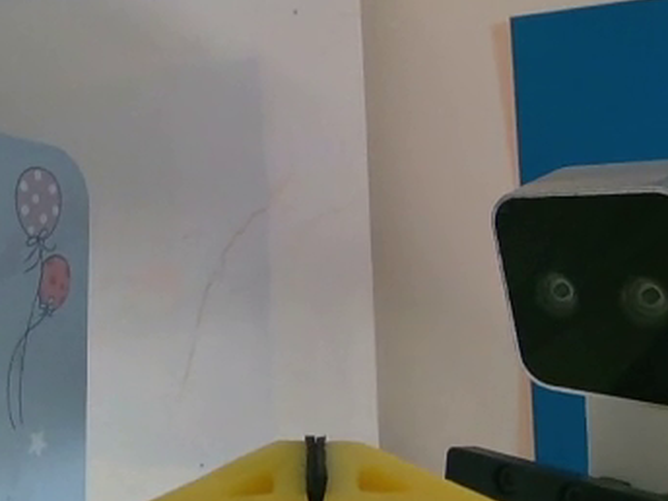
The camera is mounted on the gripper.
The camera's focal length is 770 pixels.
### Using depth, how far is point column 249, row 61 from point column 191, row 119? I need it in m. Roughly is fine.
0.09

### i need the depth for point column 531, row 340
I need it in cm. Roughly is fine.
16

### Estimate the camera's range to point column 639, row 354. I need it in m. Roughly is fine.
0.14

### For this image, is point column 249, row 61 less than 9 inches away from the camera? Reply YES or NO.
NO

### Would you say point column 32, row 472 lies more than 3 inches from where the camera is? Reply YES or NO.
YES

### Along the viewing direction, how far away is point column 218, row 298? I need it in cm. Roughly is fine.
42

